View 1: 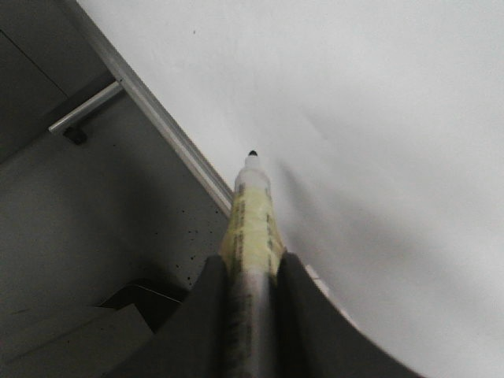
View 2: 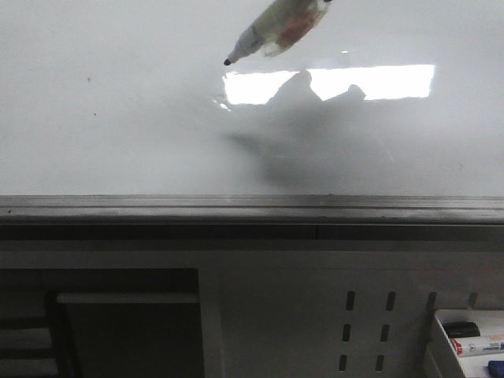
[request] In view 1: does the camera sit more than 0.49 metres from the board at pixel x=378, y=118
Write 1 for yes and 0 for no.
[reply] 0
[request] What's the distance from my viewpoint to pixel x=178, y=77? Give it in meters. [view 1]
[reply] 0.286
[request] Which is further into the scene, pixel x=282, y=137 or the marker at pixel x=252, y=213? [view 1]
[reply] pixel x=282, y=137
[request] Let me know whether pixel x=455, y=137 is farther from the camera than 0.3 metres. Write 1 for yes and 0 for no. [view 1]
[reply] 0
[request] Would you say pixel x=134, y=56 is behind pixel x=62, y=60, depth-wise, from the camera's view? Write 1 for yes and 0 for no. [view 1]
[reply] 0
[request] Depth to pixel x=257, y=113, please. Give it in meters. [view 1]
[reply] 0.246
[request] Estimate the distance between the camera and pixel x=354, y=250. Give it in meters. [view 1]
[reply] 0.228
